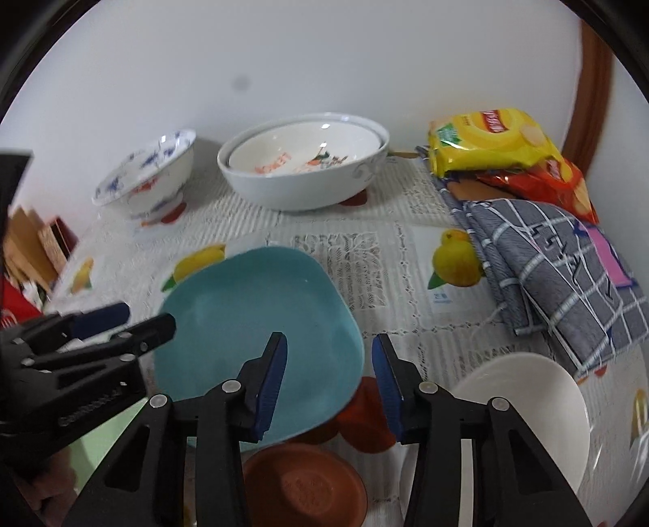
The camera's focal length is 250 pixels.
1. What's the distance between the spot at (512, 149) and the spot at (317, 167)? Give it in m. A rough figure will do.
about 0.25 m
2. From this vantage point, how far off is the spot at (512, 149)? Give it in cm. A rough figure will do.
about 21 cm
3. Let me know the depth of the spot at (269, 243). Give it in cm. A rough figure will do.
about 23 cm
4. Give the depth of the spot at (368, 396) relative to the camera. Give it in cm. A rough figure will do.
about 15 cm
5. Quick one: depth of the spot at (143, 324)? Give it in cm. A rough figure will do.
about 11 cm
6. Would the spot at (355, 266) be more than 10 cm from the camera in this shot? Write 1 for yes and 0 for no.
1
